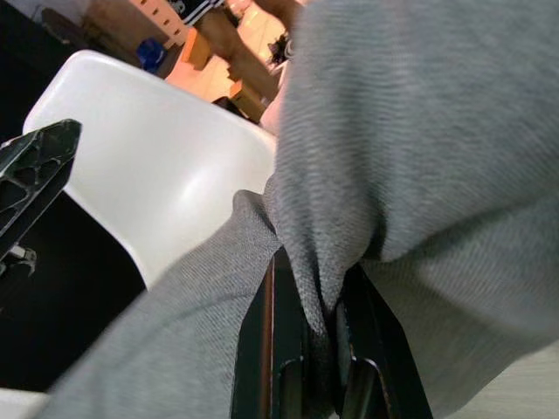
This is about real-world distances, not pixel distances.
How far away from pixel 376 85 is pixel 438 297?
0.066 metres

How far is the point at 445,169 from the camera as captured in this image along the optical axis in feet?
0.208

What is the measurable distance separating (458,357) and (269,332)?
81 millimetres

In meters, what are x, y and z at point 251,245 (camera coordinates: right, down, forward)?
(-0.010, 0.013, 0.114)

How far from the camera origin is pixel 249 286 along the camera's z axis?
10.9 cm

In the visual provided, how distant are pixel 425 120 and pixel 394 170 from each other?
0.41 inches

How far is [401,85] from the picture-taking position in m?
0.061

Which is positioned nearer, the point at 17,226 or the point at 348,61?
the point at 348,61

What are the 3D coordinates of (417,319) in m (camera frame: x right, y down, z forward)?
(0.042, 0.036, 0.109)

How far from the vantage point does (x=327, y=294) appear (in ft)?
0.247

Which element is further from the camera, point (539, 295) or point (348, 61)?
point (539, 295)

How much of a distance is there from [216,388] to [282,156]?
0.070 m

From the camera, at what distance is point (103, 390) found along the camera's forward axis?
125 millimetres

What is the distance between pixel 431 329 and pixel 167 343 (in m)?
0.083

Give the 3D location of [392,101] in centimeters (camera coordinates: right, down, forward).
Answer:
(1.9, -1.8, 6.2)

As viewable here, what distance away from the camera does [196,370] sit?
103 mm

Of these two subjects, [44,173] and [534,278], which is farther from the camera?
[44,173]

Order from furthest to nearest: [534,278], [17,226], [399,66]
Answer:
[17,226] → [534,278] → [399,66]

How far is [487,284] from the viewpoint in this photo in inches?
3.50

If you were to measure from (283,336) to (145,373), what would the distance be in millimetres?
70

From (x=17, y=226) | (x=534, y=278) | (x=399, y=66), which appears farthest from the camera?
(x=17, y=226)

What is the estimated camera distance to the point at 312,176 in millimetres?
68

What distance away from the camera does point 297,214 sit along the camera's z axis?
0.242 ft
